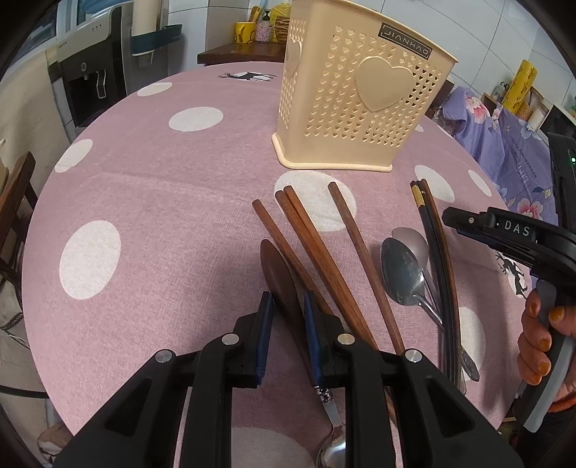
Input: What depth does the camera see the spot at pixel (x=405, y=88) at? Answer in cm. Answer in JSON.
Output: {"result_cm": 13.2}
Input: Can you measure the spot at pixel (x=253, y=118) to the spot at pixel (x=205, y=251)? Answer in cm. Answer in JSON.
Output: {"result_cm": 18.8}
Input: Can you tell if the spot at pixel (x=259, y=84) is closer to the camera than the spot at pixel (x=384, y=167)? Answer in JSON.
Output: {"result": false}
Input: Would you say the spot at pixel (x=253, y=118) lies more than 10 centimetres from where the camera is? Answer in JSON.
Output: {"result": true}
